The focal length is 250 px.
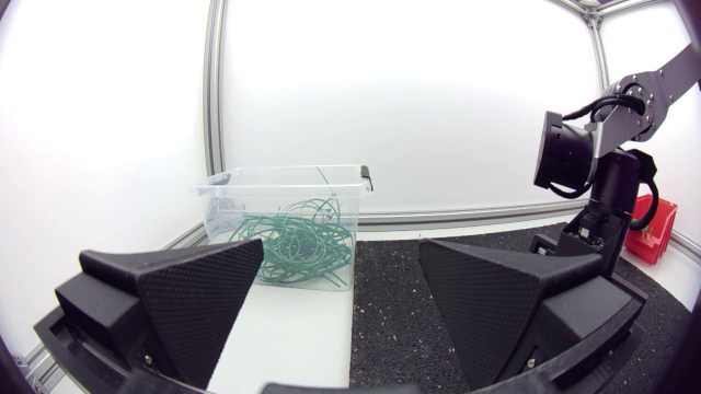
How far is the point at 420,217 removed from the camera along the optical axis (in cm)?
58.9

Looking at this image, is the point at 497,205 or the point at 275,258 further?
the point at 497,205

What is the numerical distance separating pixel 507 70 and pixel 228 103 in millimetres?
783

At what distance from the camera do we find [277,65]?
578 mm

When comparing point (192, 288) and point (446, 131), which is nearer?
point (192, 288)

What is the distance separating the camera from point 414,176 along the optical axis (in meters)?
0.61

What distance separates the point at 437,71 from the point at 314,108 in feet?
1.07

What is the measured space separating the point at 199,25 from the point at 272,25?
0.661 feet

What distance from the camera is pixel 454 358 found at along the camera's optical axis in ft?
0.65

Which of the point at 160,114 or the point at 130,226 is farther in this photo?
the point at 160,114

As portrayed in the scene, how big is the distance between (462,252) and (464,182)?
0.60 meters

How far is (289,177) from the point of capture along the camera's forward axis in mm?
490

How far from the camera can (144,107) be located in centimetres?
35.0

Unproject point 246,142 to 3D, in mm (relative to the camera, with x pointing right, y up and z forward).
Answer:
(-247, 95, 623)

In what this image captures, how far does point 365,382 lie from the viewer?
0.599ft

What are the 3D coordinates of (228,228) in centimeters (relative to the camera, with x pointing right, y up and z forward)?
(-17.3, -7.7, 35.3)

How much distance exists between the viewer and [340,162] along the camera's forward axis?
61.7cm

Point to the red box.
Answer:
(652,228)
